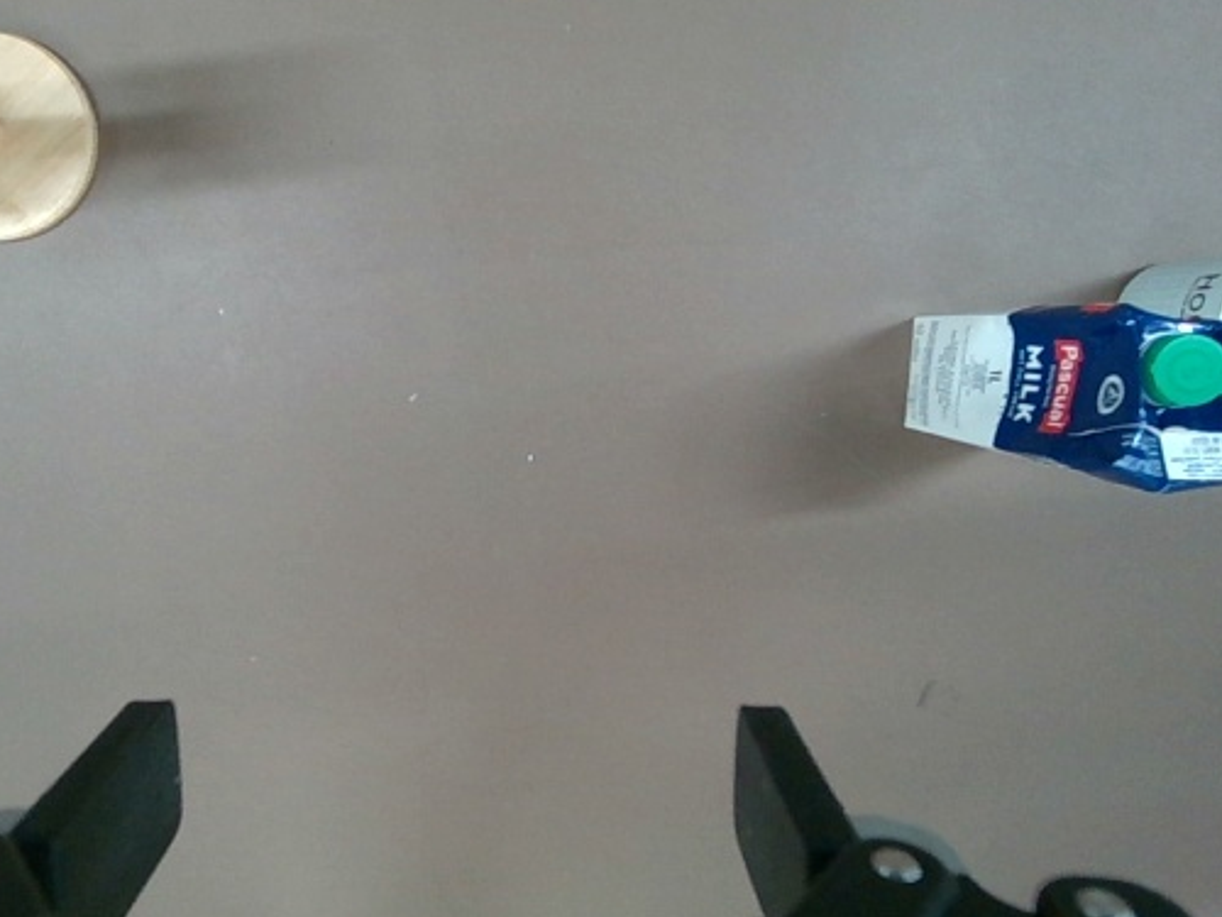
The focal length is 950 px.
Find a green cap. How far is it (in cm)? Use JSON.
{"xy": [1189, 370], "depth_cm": 39.9}
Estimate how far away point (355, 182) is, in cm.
58.8
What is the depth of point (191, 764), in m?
0.620
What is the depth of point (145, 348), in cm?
59.6
